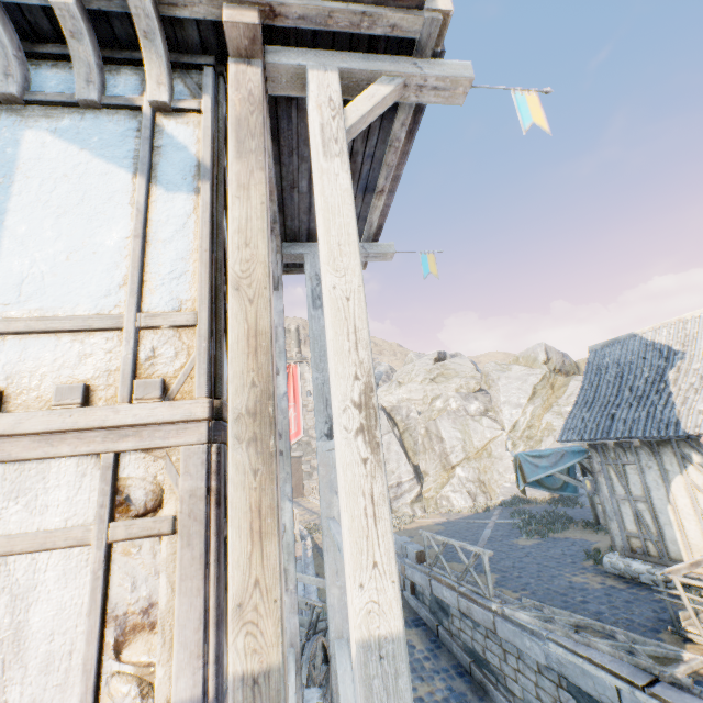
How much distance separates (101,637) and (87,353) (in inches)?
59.3

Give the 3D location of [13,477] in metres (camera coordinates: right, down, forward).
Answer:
(-1.83, 0.68, 1.90)

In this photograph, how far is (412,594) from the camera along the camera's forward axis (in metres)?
11.2

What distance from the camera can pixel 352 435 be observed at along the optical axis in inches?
79.4

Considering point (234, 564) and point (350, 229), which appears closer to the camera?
point (234, 564)

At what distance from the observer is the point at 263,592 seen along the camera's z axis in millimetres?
1736

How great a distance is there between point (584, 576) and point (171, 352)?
38.6ft

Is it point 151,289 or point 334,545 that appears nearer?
point 151,289

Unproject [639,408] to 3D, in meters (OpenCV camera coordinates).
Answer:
(7.41, 1.45, 9.04)

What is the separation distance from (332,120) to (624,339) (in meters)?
12.3

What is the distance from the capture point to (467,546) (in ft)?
29.1

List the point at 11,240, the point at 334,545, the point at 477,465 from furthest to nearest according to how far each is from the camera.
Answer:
the point at 477,465 > the point at 334,545 > the point at 11,240

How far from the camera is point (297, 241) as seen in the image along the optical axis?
18.0 feet

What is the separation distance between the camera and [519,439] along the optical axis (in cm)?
3014

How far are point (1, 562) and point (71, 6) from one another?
3.45 meters

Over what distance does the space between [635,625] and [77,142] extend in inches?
430

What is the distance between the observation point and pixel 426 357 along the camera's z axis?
47.0m

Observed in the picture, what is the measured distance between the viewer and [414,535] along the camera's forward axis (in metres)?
15.5

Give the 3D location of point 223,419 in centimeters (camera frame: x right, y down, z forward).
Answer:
(-79, 42, 217)

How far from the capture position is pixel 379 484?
1.96m

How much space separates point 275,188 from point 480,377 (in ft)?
126

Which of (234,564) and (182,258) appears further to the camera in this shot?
(182,258)

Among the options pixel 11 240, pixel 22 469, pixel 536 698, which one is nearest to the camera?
pixel 22 469
